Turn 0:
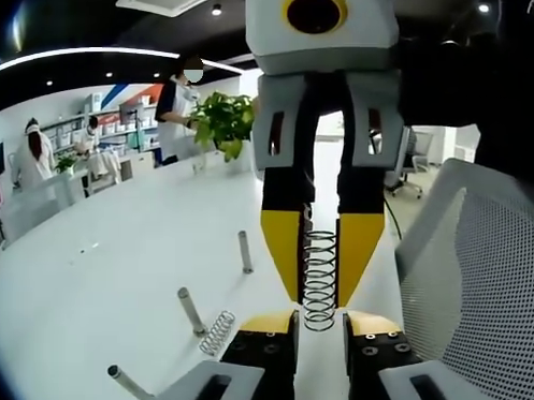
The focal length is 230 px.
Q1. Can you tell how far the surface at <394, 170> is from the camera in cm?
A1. 10 centimetres.

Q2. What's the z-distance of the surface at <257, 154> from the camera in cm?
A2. 12 centimetres.

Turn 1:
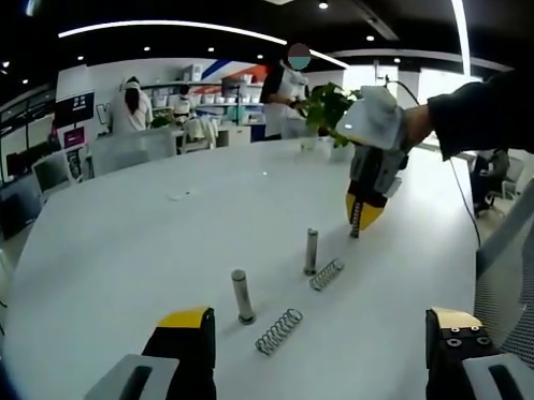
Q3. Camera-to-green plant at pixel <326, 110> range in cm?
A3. 79 centimetres.

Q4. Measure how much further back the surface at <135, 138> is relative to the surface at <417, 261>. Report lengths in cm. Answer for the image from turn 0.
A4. 299 centimetres.

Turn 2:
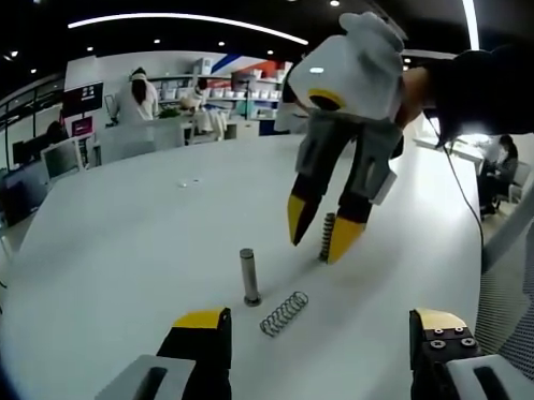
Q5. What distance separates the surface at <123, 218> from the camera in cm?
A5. 36 centimetres.

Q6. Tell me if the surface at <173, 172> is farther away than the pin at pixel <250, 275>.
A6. Yes.

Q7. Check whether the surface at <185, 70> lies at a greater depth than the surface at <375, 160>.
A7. Yes.

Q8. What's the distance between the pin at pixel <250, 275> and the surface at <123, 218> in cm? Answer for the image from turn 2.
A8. 31 centimetres.

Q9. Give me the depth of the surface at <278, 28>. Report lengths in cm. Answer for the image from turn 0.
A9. 9 centimetres.

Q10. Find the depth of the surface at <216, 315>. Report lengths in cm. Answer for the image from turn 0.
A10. 23 centimetres.

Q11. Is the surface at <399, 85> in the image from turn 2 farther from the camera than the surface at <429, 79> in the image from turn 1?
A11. No.

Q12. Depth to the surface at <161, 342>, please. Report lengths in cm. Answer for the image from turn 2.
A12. 15 centimetres.

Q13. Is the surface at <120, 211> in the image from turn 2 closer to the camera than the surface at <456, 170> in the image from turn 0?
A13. No.

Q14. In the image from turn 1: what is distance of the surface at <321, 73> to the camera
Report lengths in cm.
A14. 474 centimetres.

